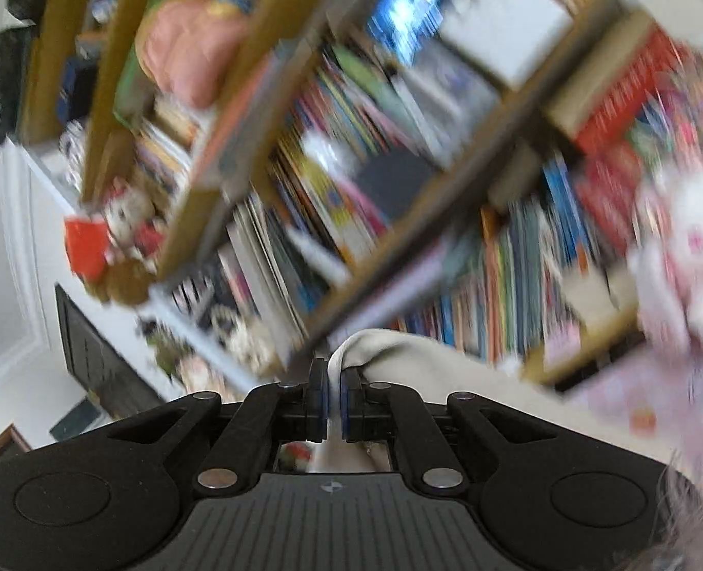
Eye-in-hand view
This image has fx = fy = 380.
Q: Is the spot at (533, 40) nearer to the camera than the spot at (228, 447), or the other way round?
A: the spot at (228, 447)
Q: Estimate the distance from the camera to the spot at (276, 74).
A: 40.6 centimetres or so.
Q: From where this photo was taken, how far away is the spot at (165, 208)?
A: The spot at (165, 208) sits about 66.3 centimetres away.
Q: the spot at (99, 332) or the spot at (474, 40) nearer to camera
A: The spot at (474, 40) is closer.
